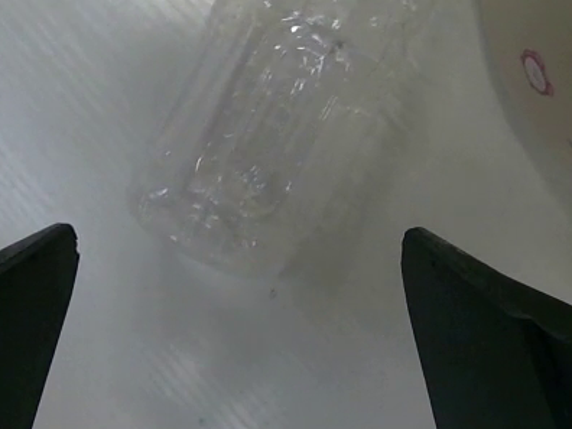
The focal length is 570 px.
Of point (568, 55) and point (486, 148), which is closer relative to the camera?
point (568, 55)

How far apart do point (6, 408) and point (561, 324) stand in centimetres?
10.1

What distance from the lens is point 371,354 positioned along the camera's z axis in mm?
235

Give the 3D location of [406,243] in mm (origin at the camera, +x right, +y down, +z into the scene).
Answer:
(31, 7, 152)

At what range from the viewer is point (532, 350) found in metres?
0.082

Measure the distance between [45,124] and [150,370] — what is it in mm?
109

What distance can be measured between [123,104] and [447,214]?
13.5 cm

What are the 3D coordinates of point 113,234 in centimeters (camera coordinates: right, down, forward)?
(-7.0, 0.8, 22.8)

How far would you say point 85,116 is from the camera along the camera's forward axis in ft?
0.727

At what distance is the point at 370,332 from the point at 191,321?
7.2 cm

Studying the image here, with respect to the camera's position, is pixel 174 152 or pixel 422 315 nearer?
pixel 422 315

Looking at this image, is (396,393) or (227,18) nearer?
(227,18)

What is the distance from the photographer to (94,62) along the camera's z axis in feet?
0.717

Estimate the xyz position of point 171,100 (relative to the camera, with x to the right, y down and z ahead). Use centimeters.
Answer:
(-4.6, -4.5, 22.1)

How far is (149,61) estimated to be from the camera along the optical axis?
0.219 m

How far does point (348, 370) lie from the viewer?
23.6cm

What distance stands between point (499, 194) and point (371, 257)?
0.055 metres

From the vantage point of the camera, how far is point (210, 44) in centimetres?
21.7

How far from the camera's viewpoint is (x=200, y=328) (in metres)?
0.234

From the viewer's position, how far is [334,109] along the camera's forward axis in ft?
0.724

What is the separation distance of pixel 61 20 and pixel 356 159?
0.130m
